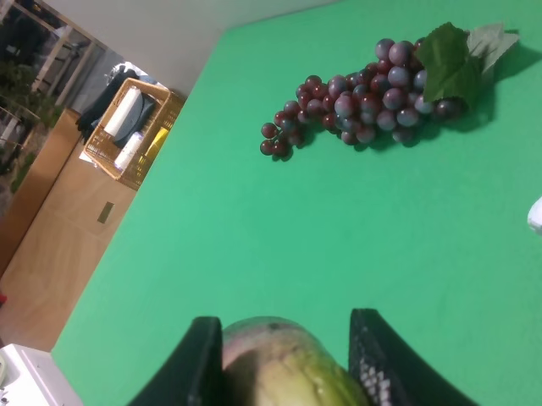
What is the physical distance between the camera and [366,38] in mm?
580

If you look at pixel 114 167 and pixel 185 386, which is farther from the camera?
pixel 114 167

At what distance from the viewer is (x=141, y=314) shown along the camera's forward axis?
0.624 meters

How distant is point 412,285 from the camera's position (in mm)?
386

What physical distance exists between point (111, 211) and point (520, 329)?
2.592 meters

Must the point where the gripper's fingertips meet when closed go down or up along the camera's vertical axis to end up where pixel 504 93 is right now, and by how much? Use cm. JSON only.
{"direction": "up", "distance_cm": 12.1}

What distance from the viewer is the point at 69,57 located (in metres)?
4.040

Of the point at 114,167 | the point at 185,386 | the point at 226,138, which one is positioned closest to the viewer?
the point at 185,386

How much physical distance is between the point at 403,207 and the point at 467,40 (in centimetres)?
16.1

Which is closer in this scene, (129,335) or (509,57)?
(509,57)

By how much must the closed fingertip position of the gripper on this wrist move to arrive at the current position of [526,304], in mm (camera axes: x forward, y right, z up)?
(205, 157, -31)

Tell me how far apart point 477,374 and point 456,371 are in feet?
0.044

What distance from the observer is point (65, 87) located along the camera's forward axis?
4.026 m

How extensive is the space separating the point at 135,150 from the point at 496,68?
3.155 ft

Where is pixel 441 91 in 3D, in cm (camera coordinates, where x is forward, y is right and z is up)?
(40.3, 13.5, 9.0)

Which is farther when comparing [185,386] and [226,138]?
[226,138]

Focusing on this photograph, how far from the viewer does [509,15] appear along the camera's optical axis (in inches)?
17.65

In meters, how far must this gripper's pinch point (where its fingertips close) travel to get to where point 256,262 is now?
0.405

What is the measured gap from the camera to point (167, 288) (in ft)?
2.018

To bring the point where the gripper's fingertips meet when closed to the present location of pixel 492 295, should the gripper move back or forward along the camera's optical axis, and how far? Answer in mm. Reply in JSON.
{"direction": "forward", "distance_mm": 222}

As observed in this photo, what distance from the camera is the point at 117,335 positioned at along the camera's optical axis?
2.097ft

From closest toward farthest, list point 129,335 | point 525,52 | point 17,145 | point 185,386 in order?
point 185,386 < point 525,52 < point 129,335 < point 17,145

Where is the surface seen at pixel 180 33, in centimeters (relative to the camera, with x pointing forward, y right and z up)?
(94.3, -16.3, 31.9)

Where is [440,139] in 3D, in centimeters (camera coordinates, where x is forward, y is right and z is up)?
(43.5, 14.5, 5.7)

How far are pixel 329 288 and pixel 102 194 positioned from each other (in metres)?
2.675

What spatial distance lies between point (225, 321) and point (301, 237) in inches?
4.54

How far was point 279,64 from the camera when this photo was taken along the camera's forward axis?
68.9 centimetres
